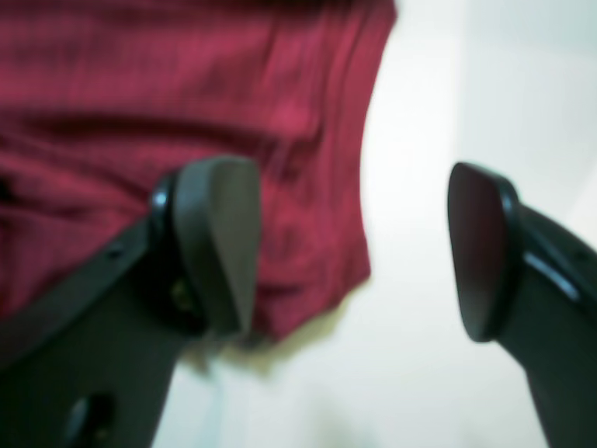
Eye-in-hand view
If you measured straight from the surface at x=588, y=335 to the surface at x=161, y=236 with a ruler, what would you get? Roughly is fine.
75 millimetres
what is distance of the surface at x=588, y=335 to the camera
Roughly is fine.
60 millimetres
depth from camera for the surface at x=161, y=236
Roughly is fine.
83 millimetres
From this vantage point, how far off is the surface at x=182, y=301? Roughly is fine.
90 millimetres
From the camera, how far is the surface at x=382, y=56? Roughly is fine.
233 millimetres
